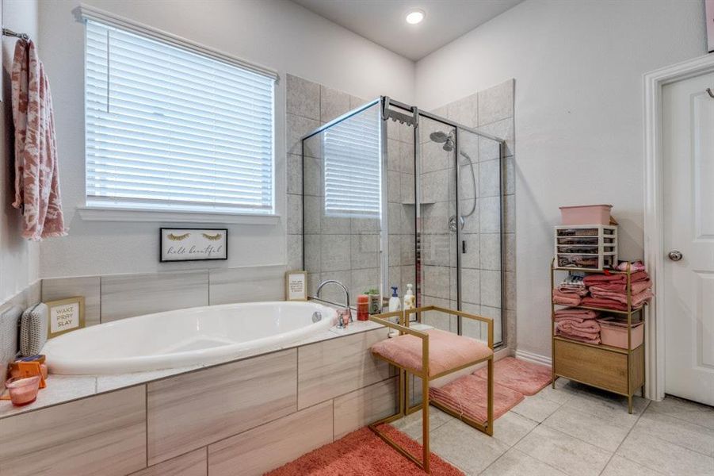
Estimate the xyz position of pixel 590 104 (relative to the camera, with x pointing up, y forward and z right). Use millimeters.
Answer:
(935, 2336, 1637)

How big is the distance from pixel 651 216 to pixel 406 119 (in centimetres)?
162

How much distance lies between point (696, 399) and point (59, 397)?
3151 millimetres

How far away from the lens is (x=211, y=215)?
2.25 meters

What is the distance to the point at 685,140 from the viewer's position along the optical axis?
2.02 metres

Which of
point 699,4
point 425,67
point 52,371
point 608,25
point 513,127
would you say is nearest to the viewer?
point 52,371

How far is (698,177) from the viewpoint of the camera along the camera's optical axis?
1.98 m

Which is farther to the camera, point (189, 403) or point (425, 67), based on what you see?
point (425, 67)

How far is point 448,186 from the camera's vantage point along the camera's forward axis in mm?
2572

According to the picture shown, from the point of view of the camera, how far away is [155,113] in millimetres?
2078

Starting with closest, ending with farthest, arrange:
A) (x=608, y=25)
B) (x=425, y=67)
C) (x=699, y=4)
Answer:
(x=699, y=4)
(x=608, y=25)
(x=425, y=67)

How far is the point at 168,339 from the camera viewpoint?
79.3 inches

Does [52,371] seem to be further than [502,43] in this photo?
No

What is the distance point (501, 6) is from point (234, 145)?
8.01ft

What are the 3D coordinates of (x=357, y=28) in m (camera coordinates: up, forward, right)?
(1.86, 2.97, 0.01)

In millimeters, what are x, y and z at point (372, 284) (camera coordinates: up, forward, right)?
(-295, 2125, 96)

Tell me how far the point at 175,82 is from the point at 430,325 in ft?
7.45

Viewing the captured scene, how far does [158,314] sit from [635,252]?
3004mm

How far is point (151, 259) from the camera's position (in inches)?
81.3

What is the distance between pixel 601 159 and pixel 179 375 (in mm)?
2762

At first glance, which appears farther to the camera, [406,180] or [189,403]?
[406,180]

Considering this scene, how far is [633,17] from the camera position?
2.14 m

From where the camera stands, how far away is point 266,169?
2537 mm
